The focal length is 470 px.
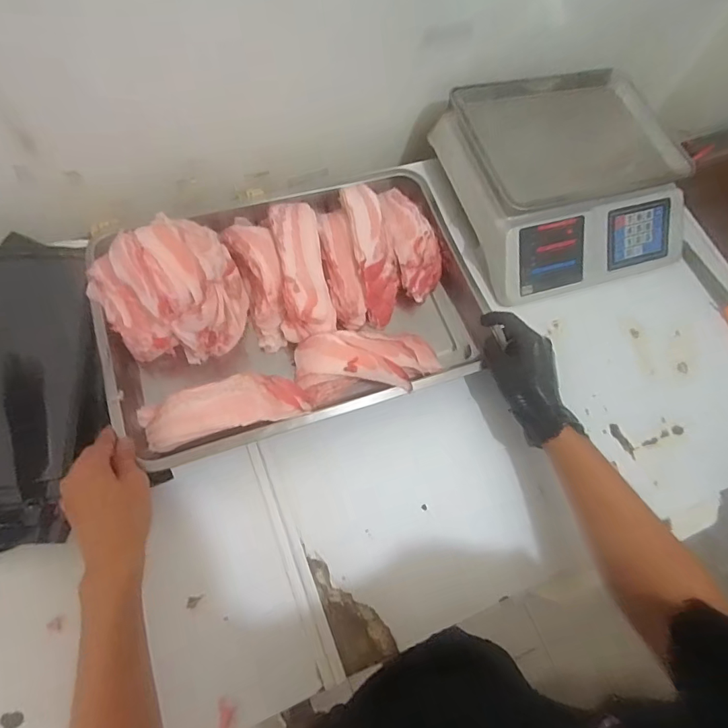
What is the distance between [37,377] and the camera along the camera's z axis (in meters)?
0.554

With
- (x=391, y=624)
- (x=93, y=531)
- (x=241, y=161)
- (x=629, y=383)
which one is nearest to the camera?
(x=93, y=531)

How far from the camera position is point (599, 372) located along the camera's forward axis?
678mm

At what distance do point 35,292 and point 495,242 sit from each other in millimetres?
628

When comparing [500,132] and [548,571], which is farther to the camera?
[500,132]

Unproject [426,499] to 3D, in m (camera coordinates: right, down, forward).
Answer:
(0.079, 0.170, 0.586)

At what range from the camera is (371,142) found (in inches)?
30.98

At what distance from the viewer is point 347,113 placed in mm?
752

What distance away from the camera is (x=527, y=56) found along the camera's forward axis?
2.321 feet

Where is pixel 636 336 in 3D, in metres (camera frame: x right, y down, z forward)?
(0.417, -0.042, 0.714)

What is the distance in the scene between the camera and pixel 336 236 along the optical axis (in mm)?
656

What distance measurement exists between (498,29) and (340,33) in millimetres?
224

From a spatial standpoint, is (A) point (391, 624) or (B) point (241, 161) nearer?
(A) point (391, 624)

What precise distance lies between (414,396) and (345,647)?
30.3 cm

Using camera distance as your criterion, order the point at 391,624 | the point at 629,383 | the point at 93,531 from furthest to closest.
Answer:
the point at 629,383 > the point at 391,624 > the point at 93,531

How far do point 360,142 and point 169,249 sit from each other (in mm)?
421

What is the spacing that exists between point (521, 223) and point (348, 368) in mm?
327

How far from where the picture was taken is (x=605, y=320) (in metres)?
0.710

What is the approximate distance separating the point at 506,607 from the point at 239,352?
0.551m

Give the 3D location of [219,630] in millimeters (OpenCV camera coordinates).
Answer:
(-158, 292, 511)

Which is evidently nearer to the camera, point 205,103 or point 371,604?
point 371,604

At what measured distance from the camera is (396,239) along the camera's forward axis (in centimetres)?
67.4

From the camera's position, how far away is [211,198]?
751 mm
